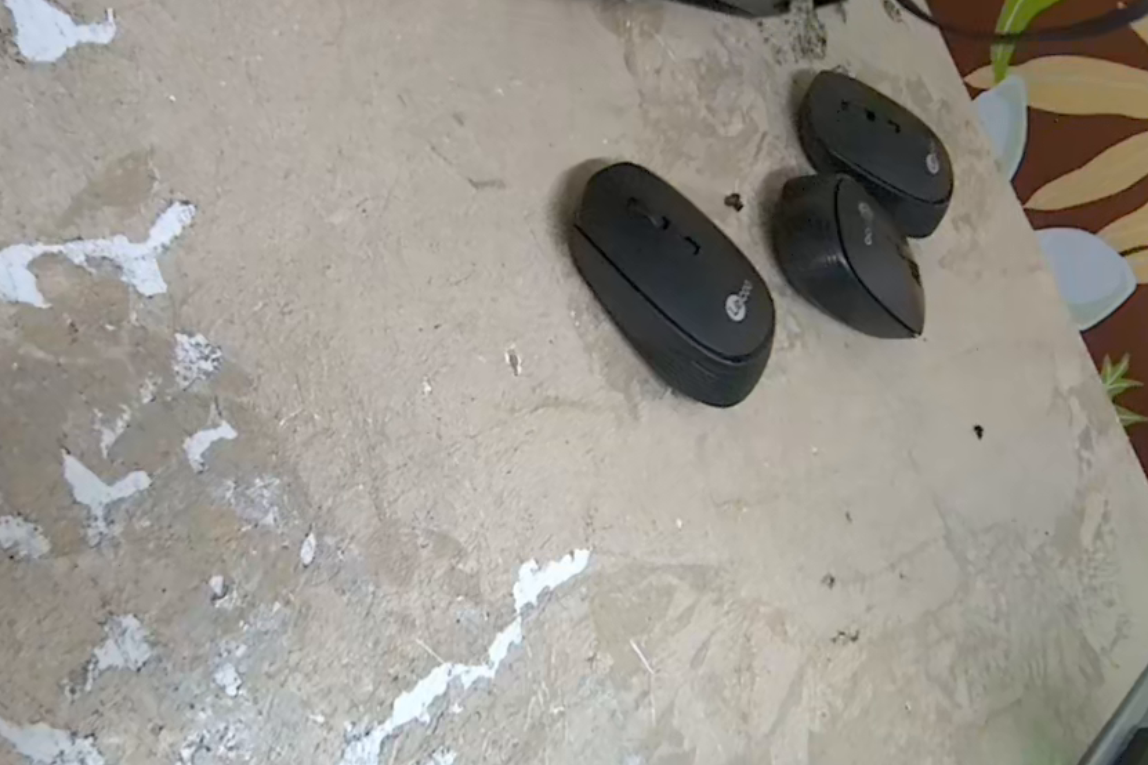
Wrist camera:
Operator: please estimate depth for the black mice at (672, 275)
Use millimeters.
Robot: 337 mm.
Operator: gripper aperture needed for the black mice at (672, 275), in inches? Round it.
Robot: Best guess: 2 in.
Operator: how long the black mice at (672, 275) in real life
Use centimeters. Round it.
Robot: About 9 cm, I think.
